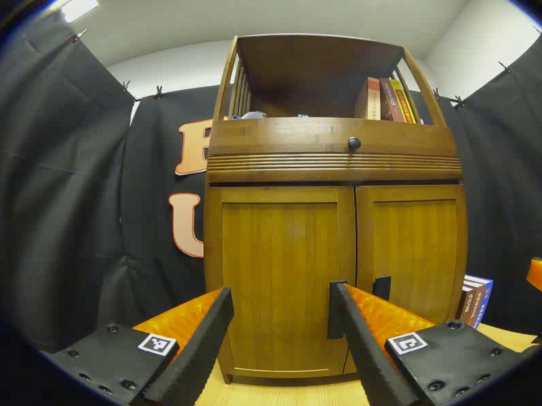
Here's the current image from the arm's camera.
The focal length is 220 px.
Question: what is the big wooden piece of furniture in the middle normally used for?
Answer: it's normally used for storing things behind its doors and on its shelf.

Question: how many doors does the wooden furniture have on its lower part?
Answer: there are two doors.

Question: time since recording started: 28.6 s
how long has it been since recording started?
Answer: it's been 28.6 seconds since recording started.

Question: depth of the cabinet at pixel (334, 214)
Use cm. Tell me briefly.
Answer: Estimated at 39.3 cm.

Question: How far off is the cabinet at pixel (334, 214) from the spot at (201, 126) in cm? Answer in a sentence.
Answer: It comes to 90.1 cm.

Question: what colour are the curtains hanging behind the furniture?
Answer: black or very dark grey

